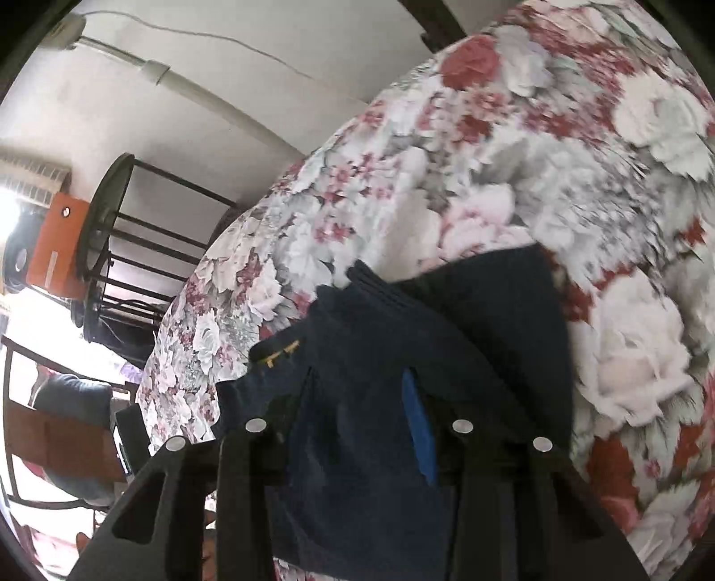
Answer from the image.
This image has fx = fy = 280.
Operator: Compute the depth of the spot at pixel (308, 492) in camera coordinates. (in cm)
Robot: approx. 17.2 centimetres
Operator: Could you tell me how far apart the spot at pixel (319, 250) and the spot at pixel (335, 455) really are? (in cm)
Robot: approx. 16.3 centimetres
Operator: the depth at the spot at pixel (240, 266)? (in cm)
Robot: approx. 33.8 centimetres
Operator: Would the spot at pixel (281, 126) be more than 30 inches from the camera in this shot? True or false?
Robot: false
